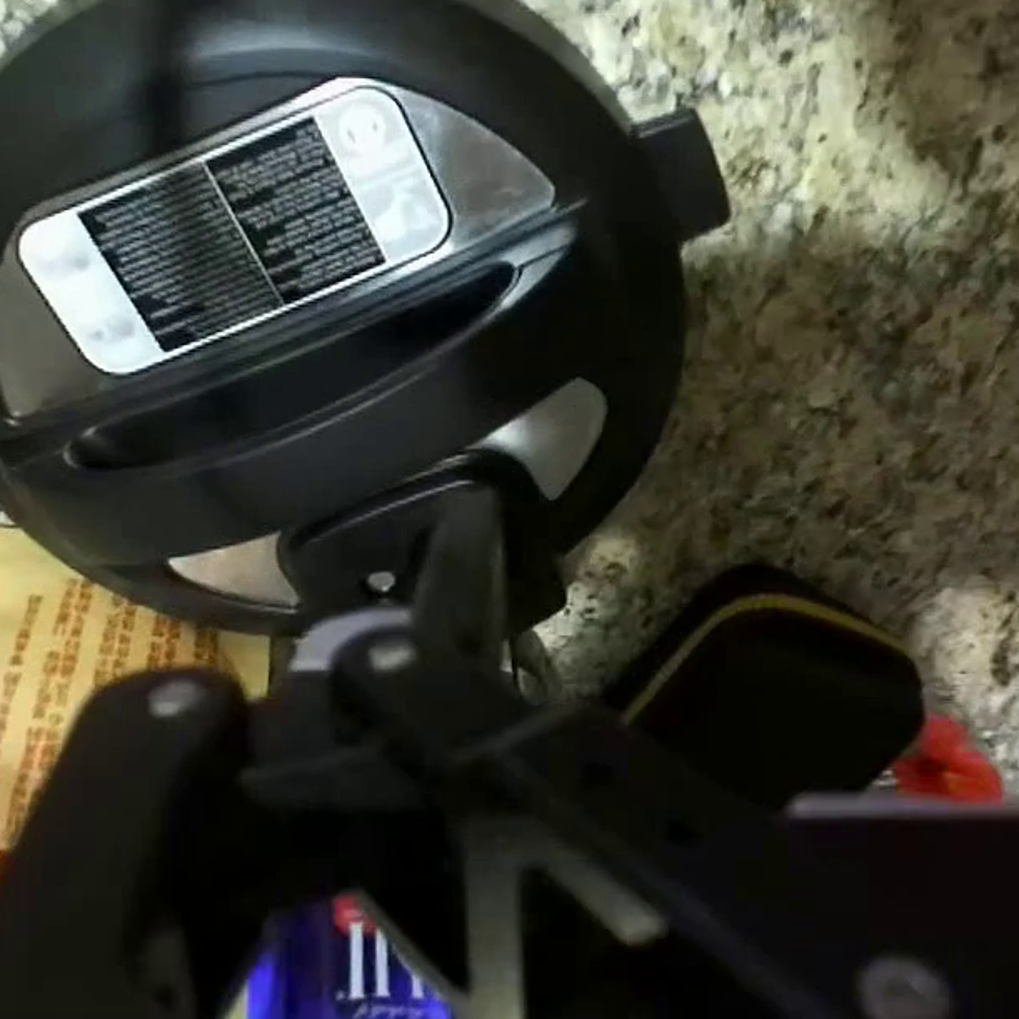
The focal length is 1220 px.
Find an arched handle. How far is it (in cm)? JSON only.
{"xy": [334, 477], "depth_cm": 31.4}
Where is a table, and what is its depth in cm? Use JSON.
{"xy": [869, 34], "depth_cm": 36.5}
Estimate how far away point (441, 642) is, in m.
0.118
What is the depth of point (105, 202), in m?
0.305
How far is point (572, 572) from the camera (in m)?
0.454
